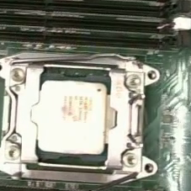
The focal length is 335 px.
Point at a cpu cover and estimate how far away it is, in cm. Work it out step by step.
Position in the image: (16, 120)
Edges: (69, 181), (73, 55)
Size in the image = √((73 − 69)² + (181 − 55)²) = 126 px
Real size ≈ 7.5 cm
Depth = focal length × real size / size in the image = 335 × 7.5 / 126 = 19.9 cm
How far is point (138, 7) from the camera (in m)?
0.20
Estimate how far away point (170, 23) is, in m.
0.20
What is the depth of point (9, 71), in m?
0.20
